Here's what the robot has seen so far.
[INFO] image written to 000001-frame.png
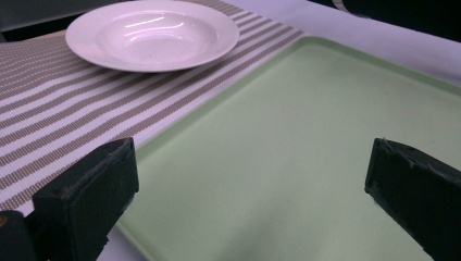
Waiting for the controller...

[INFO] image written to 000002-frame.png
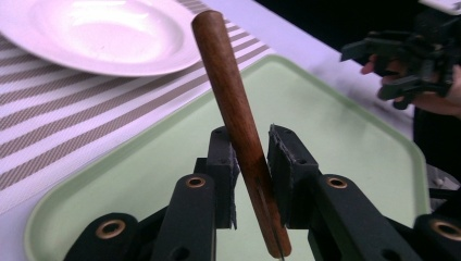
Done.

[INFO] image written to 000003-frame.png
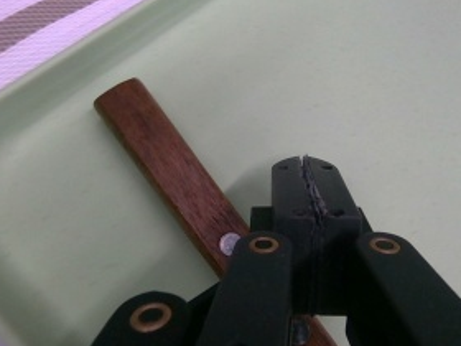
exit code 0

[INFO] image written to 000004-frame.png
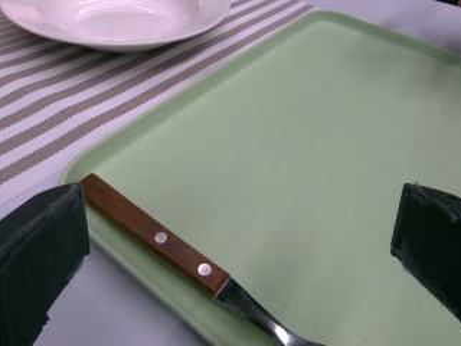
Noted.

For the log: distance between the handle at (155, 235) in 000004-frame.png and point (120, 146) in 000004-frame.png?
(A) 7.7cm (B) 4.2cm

(A)

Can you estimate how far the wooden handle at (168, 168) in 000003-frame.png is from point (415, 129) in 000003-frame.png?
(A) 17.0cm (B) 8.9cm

(B)

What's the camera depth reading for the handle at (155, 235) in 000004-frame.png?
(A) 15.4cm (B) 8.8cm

(A)

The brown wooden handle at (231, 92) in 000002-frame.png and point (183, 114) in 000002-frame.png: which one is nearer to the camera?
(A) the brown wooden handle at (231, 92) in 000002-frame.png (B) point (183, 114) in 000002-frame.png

(A)

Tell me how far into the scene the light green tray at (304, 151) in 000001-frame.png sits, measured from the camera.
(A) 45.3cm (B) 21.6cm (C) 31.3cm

(B)

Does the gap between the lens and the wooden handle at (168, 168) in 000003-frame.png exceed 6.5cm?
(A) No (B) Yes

(B)

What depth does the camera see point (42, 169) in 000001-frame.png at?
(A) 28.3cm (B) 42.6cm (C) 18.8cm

(C)

